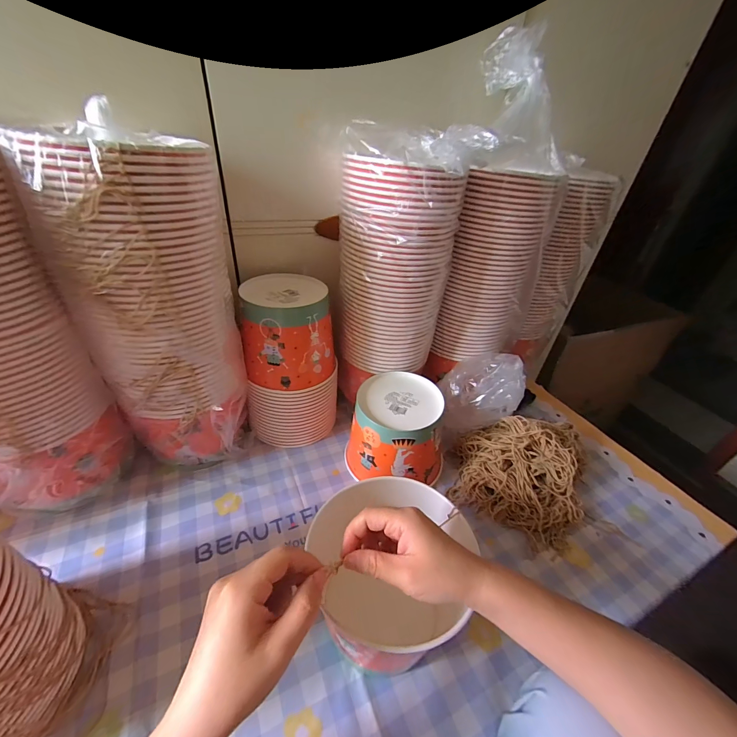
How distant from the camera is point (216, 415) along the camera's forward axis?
0.452 metres

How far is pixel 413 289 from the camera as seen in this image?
0.471 meters

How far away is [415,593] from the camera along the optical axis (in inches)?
9.70

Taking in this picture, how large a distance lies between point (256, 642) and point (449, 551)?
14.5cm

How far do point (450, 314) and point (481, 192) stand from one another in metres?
0.191

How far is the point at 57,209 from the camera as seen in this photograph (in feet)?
0.908

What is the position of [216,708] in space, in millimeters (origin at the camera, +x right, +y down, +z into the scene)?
(-86, 193, 187)

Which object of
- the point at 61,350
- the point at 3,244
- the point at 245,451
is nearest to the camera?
the point at 3,244

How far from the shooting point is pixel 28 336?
34.2 centimetres

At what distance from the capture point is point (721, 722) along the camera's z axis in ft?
0.731

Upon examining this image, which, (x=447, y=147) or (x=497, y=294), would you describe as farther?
(x=497, y=294)

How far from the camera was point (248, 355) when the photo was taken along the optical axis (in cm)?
50.0

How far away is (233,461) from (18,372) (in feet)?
0.966

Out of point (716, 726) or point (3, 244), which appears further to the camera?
point (3, 244)

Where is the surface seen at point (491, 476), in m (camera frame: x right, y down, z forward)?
(0.190, 0.166, 0.507)

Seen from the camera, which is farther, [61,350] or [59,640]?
[61,350]

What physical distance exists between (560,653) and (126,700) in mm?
397

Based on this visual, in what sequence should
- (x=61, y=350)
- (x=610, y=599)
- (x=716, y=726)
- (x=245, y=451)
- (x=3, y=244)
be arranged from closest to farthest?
(x=716, y=726)
(x=3, y=244)
(x=61, y=350)
(x=610, y=599)
(x=245, y=451)

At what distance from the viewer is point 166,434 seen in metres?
0.456

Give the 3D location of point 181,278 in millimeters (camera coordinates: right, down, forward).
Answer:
(-203, -97, 357)

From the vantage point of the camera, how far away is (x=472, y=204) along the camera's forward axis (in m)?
0.472

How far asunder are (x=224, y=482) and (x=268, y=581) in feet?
1.109

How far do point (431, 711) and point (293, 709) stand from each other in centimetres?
13.7
